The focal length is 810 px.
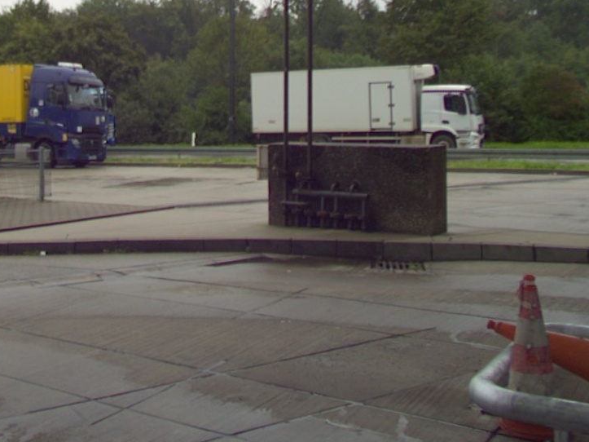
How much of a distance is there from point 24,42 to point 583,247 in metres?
45.9

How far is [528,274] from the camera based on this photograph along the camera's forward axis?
8676 mm

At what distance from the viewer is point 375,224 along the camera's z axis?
10.4m

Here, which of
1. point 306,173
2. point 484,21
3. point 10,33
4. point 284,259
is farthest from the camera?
point 10,33

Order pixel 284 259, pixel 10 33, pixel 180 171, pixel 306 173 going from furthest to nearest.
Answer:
pixel 10 33 → pixel 180 171 → pixel 306 173 → pixel 284 259

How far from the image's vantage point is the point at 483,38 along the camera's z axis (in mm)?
44466

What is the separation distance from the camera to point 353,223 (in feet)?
34.3

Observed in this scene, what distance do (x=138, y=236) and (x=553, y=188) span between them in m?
13.1

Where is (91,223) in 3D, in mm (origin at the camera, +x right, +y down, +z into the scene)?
(-2863, 60, 11417)

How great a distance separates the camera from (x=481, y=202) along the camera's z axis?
16512 millimetres

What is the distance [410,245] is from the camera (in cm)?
972

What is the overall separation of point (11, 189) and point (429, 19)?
1370 inches

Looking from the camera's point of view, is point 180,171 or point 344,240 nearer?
point 344,240

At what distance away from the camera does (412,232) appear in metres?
10.3

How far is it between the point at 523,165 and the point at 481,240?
1832cm

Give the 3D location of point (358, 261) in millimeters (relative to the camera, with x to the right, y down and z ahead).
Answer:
(685, 426, 9691)

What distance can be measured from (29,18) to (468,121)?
3069cm

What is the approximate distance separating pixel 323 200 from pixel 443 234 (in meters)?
1.47

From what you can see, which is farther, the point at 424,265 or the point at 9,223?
the point at 9,223

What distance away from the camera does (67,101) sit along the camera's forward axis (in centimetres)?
2931

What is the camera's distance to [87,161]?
2972cm

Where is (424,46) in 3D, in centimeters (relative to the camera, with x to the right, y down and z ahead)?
(664, -884, 4409)

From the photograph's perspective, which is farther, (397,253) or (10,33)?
(10,33)
